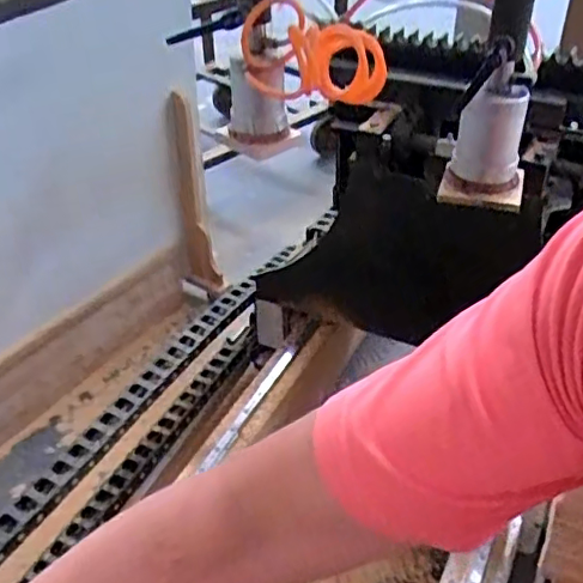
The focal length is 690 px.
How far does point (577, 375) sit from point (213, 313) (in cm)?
141.6

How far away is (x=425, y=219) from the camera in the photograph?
1.616 meters

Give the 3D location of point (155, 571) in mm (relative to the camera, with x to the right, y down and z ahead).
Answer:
(-68, 139, 339)

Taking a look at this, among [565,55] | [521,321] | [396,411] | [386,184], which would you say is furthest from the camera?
[386,184]

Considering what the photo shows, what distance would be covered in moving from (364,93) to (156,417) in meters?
0.954

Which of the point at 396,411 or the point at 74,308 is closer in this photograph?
the point at 396,411

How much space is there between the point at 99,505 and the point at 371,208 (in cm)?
87.3

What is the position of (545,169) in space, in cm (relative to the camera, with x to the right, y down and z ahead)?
(49.3, -23.7, 134.1)

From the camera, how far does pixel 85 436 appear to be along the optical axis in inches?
51.24

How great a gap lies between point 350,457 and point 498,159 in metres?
0.551

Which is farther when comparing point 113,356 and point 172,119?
point 172,119

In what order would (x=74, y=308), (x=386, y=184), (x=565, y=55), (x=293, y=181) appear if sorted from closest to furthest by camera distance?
(x=565, y=55) < (x=386, y=184) < (x=74, y=308) < (x=293, y=181)

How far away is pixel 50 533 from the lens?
1.472m

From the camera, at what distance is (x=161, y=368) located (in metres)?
1.442

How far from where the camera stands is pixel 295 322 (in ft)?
5.615

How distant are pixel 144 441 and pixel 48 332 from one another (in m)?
0.407

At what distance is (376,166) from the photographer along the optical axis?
1.506 m

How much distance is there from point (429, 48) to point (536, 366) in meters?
1.298

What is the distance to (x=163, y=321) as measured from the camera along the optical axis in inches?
79.68

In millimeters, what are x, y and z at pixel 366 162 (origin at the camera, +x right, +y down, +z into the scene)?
(164, -281, 1499)

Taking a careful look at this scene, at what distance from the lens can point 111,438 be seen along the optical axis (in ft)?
4.365

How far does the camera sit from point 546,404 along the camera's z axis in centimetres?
26.1

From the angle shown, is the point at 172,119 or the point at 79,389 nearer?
the point at 79,389
